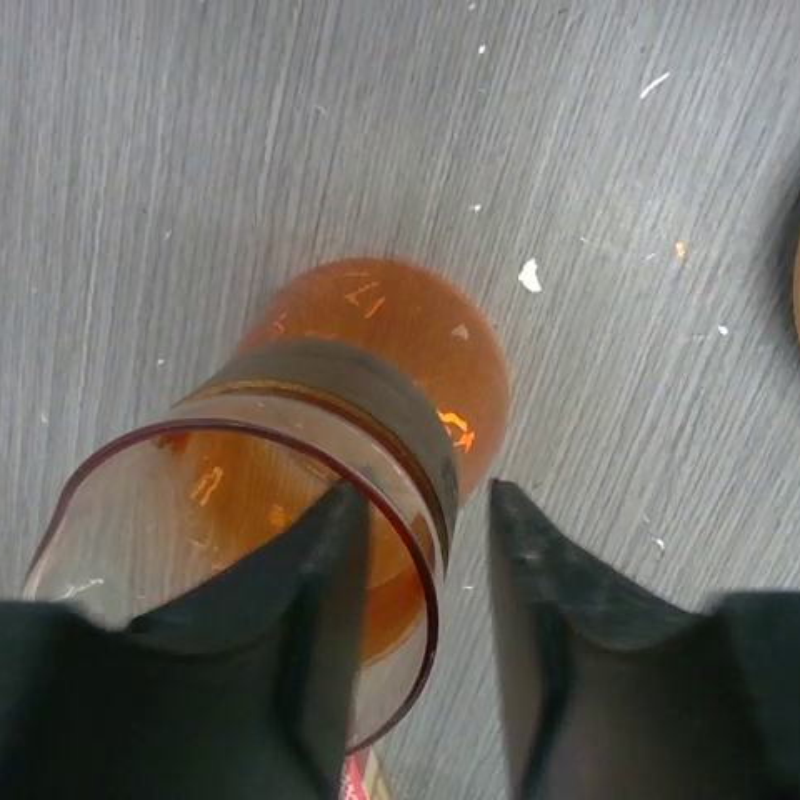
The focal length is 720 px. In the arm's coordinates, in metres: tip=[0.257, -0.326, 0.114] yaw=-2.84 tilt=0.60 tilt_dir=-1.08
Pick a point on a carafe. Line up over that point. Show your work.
Carafe: pixel (399, 325)
Going straight down, the gripper lands at: (426, 490)
Gap right in the image ~ -0.017 m
Gap up in the image ~ 0.022 m
Image right, in the arm's axes = (cos(yaw), sin(yaw)) = (cos(-2.84), sin(-2.84)) = (-0.955, -0.297)
Image up, in the arm's axes = (-sin(yaw), cos(yaw)) = (0.297, -0.955)
Move = gap right * image right + gap up * image up = -0.017 * (-0.955, -0.297) + 0.022 * (0.297, -0.955) = (0.023, -0.016) m
New position = tip + move = (0.257, -0.326) + (0.023, -0.016) = (0.280, -0.342) m
Distance to move = sqrt(0.023**2 + (-0.016)**2) = 0.028 m
Already lined up (within 0.02 m)? 0.028 >= 0.02, so no
